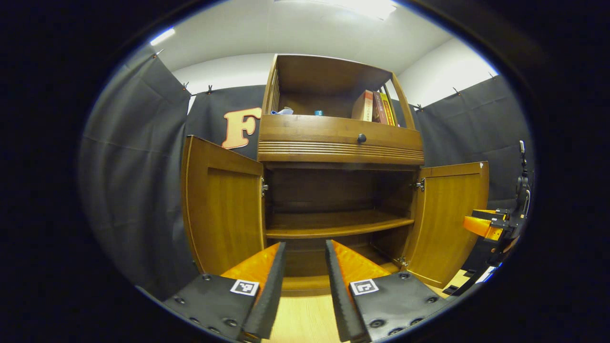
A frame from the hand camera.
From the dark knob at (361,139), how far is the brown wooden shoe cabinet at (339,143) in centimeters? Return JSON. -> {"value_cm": 6.5}
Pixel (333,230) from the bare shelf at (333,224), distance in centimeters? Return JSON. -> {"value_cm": 7.7}
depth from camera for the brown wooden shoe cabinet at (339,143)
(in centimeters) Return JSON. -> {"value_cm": 40.6}
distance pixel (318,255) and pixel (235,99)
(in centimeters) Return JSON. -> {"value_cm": 130.2}
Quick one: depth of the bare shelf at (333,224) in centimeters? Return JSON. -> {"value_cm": 51.1}
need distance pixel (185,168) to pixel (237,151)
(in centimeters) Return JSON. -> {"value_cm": 82.8}
